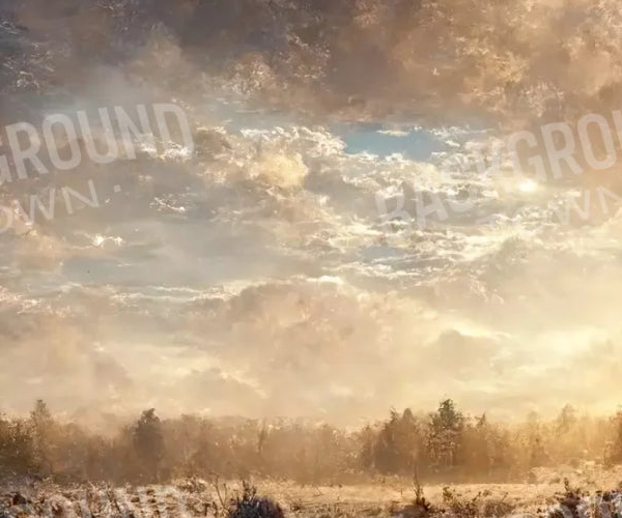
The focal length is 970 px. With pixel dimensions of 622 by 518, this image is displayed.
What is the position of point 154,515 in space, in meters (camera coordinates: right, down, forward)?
(-3.69, 6.11, 23.37)

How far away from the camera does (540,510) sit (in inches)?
919

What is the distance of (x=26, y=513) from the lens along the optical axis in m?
21.0

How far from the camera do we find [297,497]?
138 ft

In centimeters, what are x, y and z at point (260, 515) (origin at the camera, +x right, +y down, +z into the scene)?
(-118, 609, 2311)

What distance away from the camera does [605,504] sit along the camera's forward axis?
23993 mm

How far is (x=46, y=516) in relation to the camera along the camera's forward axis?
843 inches

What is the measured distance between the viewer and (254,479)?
7039 centimetres

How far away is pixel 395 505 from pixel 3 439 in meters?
40.4

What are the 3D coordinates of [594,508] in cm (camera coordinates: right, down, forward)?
(673, 592, 2250)

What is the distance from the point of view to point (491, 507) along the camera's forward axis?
98.0ft

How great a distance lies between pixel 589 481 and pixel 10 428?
45.7 metres

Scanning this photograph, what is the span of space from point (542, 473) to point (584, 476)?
33.2ft

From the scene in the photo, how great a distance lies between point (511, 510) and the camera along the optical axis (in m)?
28.8

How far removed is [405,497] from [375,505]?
539cm

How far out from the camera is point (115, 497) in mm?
26707
